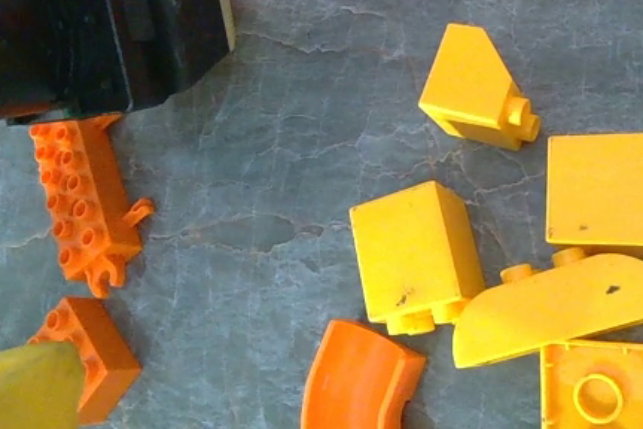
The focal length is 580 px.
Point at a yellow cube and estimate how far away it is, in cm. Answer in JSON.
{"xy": [414, 248], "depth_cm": 18.3}
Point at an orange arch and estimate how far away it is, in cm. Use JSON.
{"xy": [362, 426], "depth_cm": 19.1}
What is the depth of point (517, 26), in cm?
22.4
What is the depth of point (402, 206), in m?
0.189
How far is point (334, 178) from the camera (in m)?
0.242
